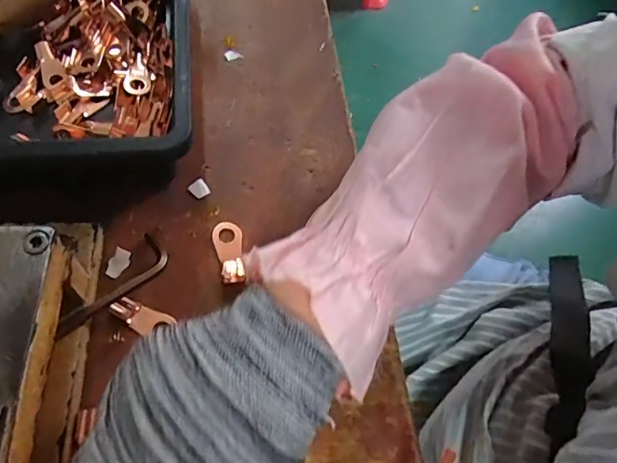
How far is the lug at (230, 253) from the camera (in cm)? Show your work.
Opposite edges: (225, 221), (229, 285)
Physical size ~ 3.9 cm
Apparent size = sqrt((229 - 225)**2 + (285 - 221)**2) = 64 px
Focal length ~ 500 px
Distance = focal length * physical size / apparent size = 500 * 3.9 / 64 = 30.5 cm
